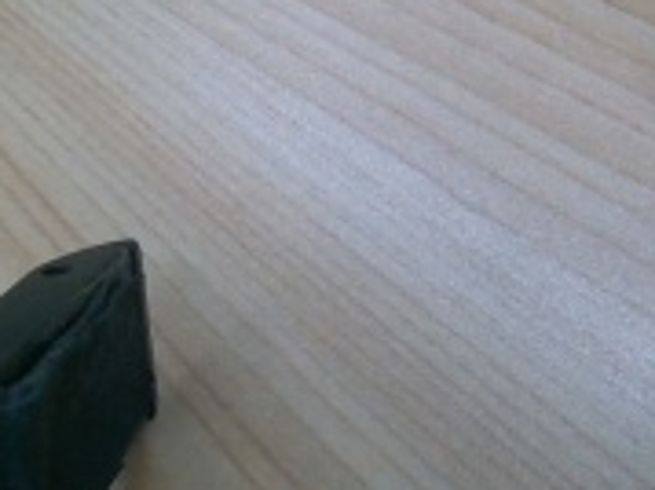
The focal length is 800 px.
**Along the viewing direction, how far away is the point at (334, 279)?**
It's 10.9 centimeters away.

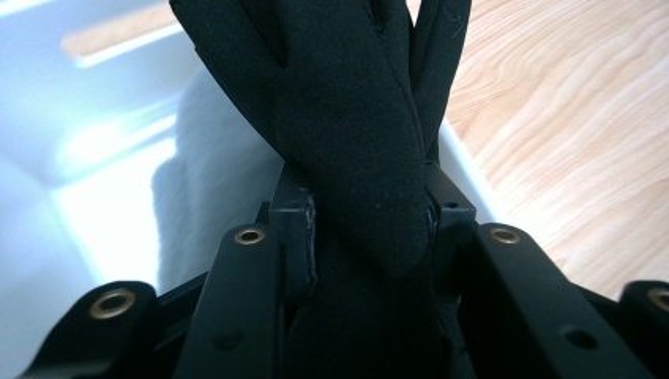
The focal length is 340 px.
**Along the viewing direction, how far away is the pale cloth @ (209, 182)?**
It's 22.3 centimeters away.

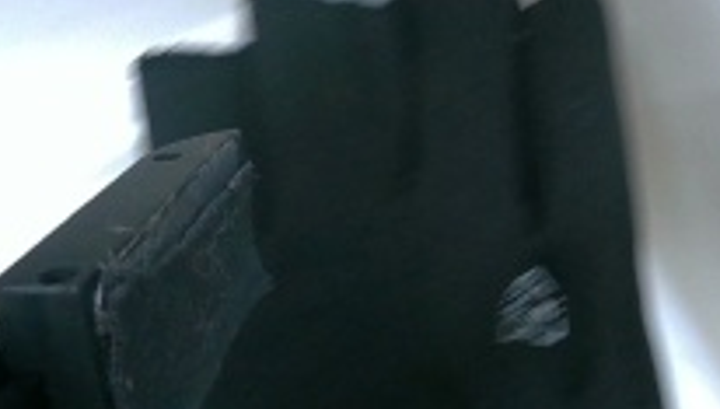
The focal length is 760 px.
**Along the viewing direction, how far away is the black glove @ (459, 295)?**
It's 20.9 centimeters away.

